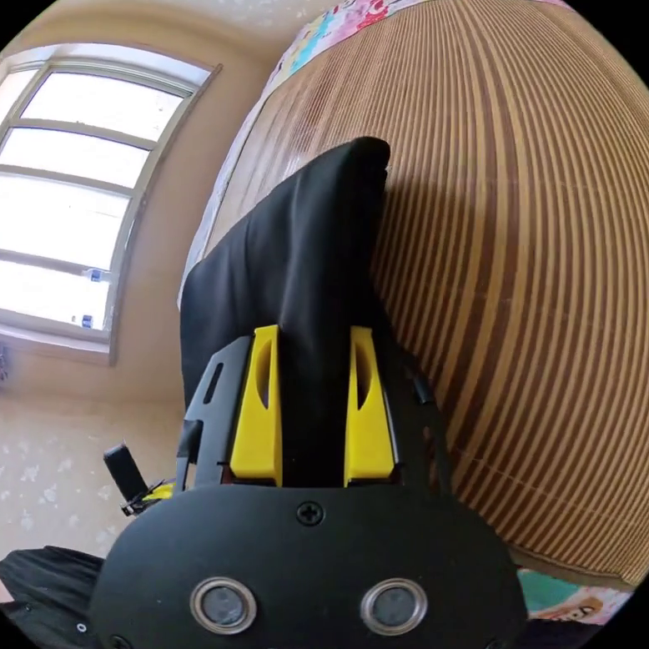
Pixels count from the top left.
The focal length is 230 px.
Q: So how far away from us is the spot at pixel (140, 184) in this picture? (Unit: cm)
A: 104.1
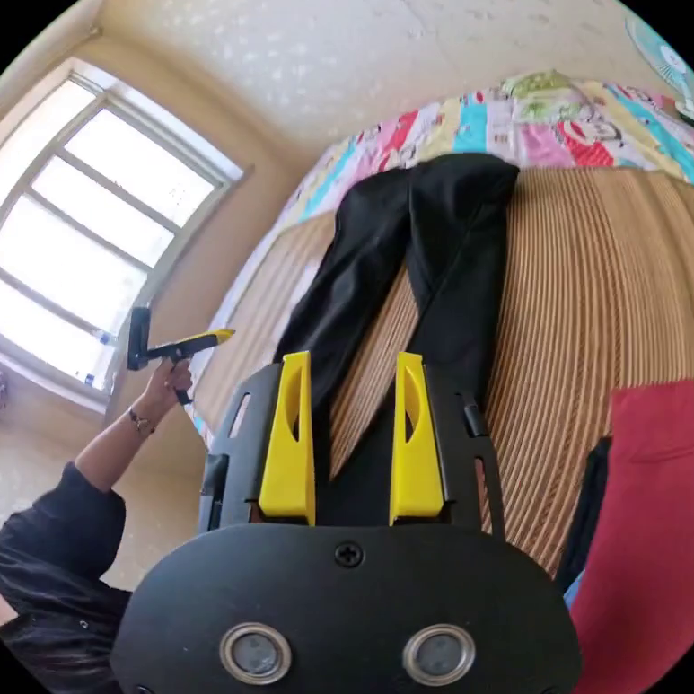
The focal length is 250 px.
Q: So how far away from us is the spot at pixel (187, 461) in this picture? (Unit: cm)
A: 156.7
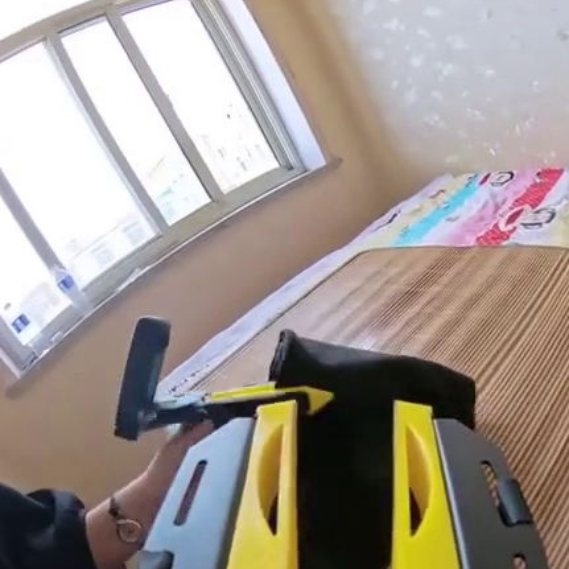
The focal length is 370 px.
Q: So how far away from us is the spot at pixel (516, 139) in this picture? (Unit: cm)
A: 155.1
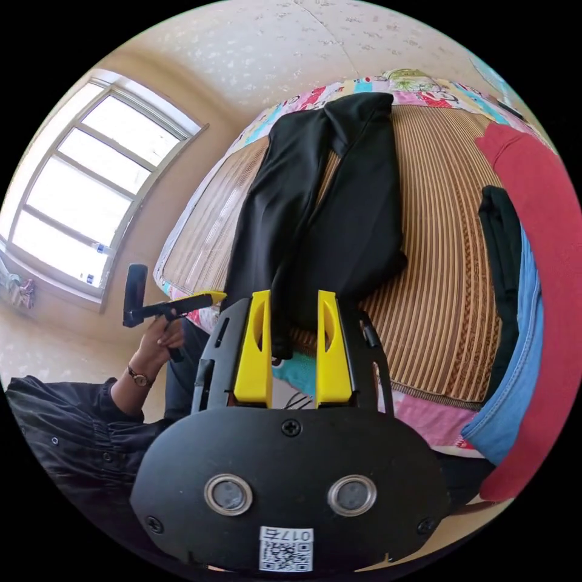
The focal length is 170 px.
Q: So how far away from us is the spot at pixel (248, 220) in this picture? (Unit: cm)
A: 39.7
